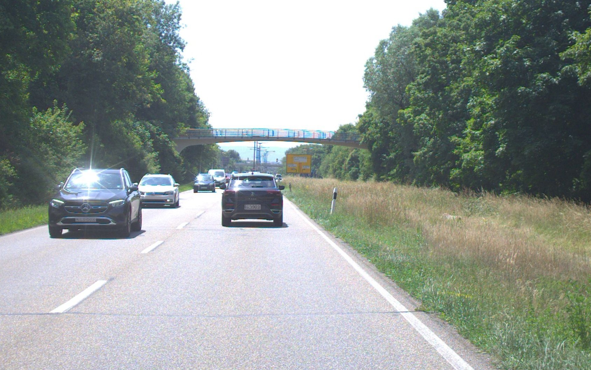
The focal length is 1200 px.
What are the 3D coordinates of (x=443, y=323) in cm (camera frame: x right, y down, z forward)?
(151, 141, 1233)

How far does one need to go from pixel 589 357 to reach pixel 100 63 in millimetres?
69742

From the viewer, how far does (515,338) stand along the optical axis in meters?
9.98

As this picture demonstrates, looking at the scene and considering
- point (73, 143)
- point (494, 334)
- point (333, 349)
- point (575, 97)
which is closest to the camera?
point (333, 349)

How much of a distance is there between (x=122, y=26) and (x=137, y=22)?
2.71 metres

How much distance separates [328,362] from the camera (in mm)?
9689

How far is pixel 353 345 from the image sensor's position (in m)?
10.8

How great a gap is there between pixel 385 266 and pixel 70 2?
136 ft

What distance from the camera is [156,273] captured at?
18184 mm

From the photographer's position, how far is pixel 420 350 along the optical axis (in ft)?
33.9

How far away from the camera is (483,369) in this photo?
30.8ft

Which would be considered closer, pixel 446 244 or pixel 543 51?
pixel 446 244

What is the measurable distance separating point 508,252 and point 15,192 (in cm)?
2957

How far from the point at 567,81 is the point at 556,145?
267 centimetres

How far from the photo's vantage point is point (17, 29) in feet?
185

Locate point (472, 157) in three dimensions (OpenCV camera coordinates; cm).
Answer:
(1057, -160, 7191)

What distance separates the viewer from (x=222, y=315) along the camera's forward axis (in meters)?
12.9

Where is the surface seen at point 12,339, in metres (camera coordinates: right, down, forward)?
(-2.59, 1.40, 10.98)

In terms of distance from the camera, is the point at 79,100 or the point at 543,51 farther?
the point at 79,100

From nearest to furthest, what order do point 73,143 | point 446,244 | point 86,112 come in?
point 446,244 → point 73,143 → point 86,112

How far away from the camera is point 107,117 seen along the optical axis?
78840 mm

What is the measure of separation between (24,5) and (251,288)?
1715 inches

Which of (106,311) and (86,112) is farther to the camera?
(86,112)
